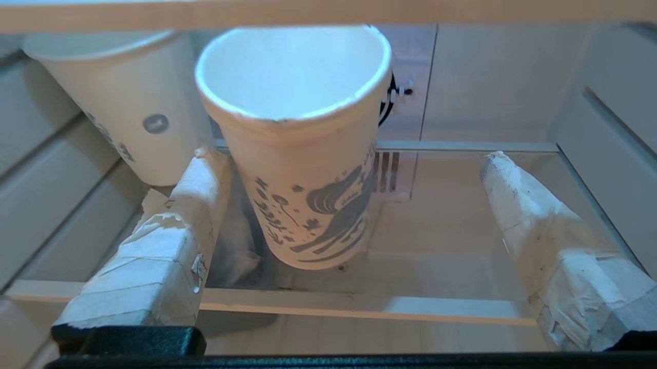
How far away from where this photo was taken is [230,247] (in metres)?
0.259

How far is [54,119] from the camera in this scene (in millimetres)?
235

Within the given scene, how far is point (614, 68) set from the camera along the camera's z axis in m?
0.225

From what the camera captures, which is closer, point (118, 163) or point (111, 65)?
point (111, 65)

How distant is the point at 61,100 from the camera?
0.784 feet

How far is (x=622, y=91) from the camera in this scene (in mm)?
218

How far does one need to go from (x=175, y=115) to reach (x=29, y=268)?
0.139 metres

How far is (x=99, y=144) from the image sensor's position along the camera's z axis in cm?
27.5

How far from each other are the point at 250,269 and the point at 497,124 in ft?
0.806

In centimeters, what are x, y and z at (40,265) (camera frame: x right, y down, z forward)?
(-19.9, 5.5, 22.8)

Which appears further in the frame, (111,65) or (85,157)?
(85,157)

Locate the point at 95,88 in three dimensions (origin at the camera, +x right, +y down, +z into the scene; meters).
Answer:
(-0.141, -0.058, 0.199)

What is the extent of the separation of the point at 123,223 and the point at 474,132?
1.088 ft

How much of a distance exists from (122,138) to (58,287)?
10.3 centimetres

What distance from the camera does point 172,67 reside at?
211 millimetres

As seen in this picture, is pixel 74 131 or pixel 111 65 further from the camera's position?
pixel 74 131

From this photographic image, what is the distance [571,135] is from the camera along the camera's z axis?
0.266 meters

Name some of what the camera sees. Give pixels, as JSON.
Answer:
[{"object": "glass shelf", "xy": [451, 214]}, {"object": "white blue-swirl paper cup", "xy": [308, 168]}]
